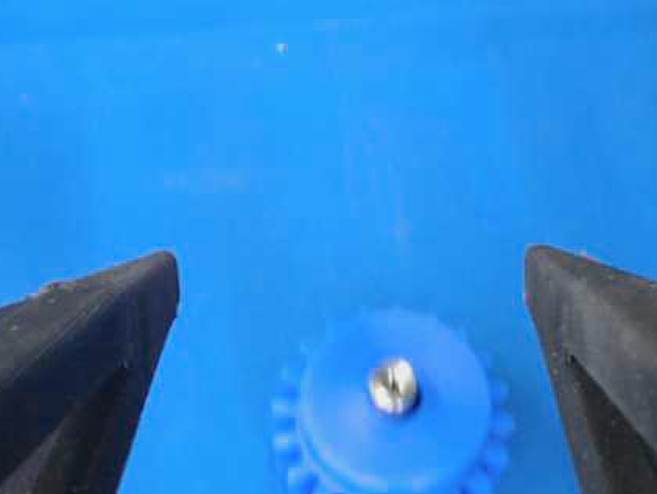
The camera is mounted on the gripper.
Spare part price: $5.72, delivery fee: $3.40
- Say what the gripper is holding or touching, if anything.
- The gripper doesn't appear to be holding anything, as its fingers are open and apart.
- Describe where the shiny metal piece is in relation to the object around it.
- The shiny metal piece is in the middle of the blue gear.
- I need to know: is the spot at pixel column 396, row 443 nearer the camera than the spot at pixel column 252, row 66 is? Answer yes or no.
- yes
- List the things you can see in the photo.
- There is a blue toothed gear, a small silver metal piece, a blue surface and two dark gripper fingers.
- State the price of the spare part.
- The spare part costs $5.72.
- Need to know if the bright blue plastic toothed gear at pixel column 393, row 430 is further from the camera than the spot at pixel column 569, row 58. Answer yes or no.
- no
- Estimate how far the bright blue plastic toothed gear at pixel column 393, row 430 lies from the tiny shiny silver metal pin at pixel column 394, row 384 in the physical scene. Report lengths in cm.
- 1.1 cm
